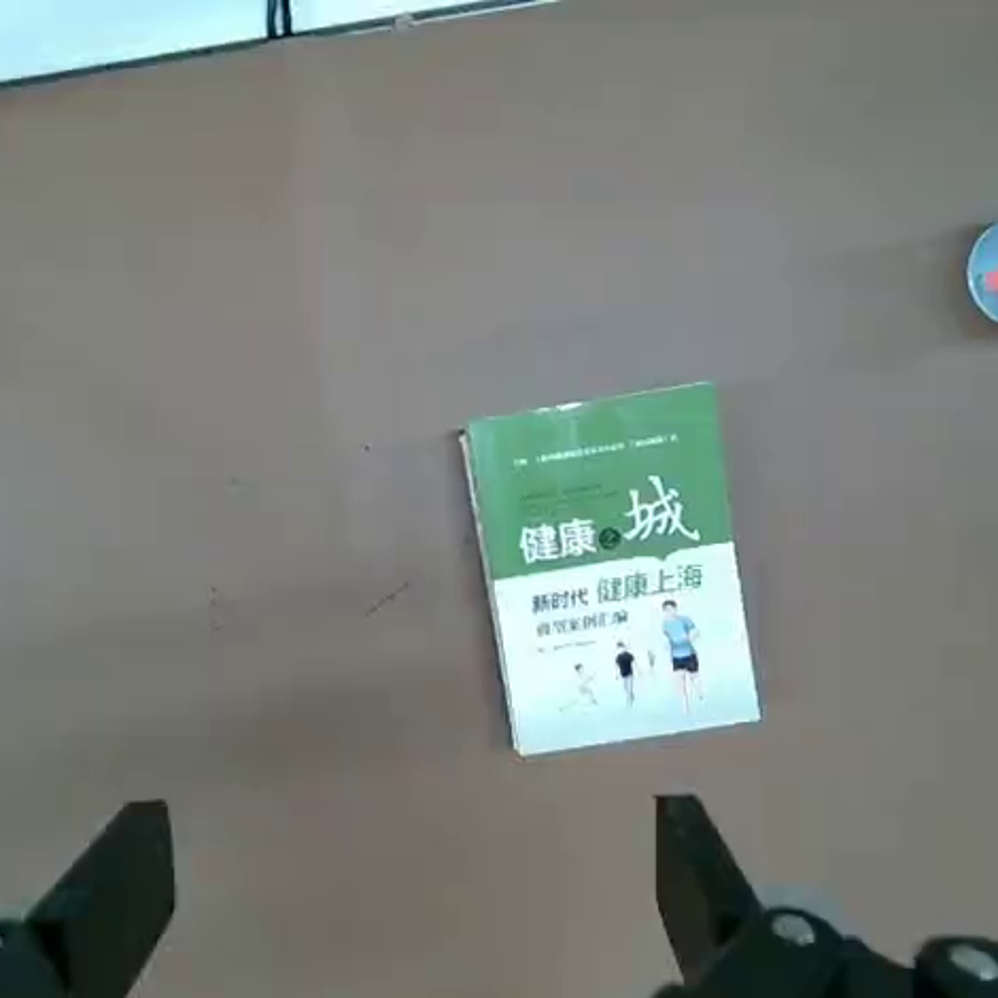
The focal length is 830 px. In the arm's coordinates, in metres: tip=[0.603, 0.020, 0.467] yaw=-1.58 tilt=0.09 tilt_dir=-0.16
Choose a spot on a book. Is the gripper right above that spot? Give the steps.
Book: at (601, 510)
Where the gripper would land: (448, 571)
Offset right in the image: about 0.108 m
Offset up in the image: about 0.045 m
Image right, in the arm's axes = (cos(yaw), sin(yaw)) = (cos(-1.58), sin(-1.58)) = (-0.009, -1.000)
Image up, in the arm's axes = (-sin(yaw), cos(yaw)) = (1.000, -0.009)
Move = offset right * image right + offset up * image up = 0.108 * (-0.009, -1.000) + 0.045 * (1.000, -0.009) = (0.044, -0.108) m
Target = tip + move = (0.603, 0.020) + (0.044, -0.108) = (0.647, -0.088) m
Distance to move = sqrt(0.044^2 + (-0.108)^2) = 0.117 m
Lined up (within 0.02 m)? 0.117 >= 0.02, so no
